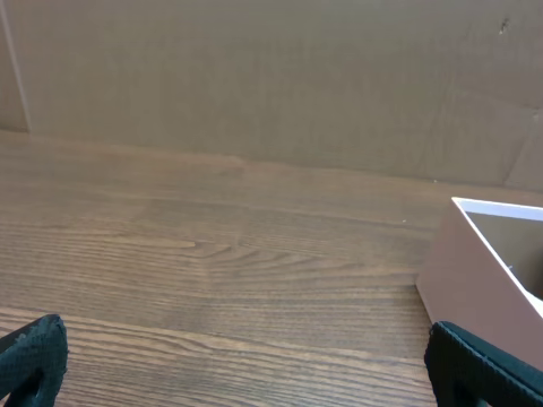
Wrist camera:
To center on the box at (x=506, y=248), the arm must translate right.
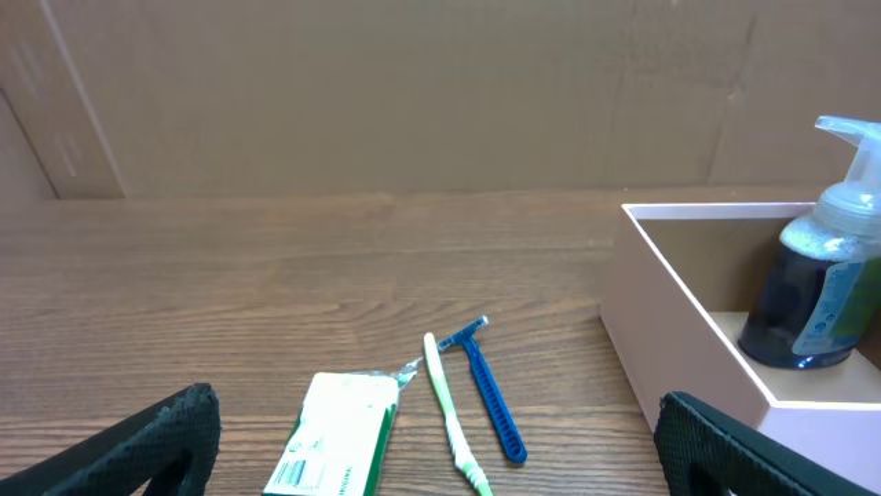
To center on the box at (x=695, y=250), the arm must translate right.
